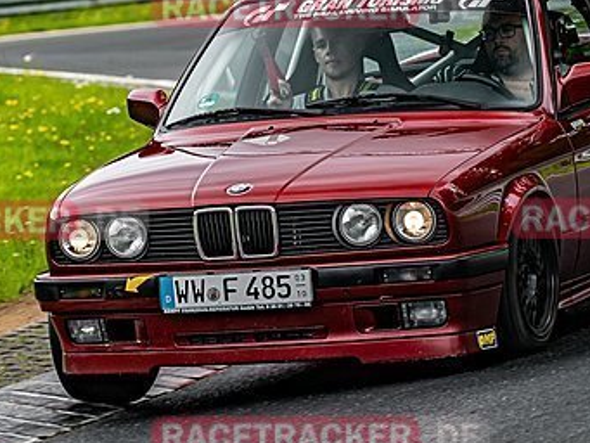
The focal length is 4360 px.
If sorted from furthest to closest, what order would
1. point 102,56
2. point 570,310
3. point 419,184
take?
point 102,56, point 570,310, point 419,184

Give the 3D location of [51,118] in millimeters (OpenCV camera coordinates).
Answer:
(-2042, -862, 36492)

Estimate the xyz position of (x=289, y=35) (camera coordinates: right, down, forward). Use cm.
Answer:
(-2, -79, 1860)

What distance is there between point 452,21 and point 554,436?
476 centimetres

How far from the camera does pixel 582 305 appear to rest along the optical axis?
19177mm

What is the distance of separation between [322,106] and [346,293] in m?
2.40

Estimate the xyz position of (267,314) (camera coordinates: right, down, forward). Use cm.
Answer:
(-10, 34, 1589)

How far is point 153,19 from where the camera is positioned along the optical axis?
6523cm

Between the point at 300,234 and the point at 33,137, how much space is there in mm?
18503

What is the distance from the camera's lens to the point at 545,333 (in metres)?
16.7

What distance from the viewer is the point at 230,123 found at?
18132mm

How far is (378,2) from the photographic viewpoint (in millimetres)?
18304

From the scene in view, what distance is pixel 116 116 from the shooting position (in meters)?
36.2

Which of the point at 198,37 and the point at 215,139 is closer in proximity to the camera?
the point at 215,139

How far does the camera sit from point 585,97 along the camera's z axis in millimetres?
17498

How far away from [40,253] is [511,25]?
791cm

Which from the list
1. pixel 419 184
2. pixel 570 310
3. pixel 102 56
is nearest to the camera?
pixel 419 184

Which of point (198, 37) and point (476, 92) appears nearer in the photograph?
point (476, 92)

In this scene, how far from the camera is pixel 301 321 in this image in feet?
52.0

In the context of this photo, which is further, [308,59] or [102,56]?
[102,56]

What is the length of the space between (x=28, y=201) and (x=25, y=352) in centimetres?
879

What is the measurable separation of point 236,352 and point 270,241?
43 cm

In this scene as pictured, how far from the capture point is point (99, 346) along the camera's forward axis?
54.0ft
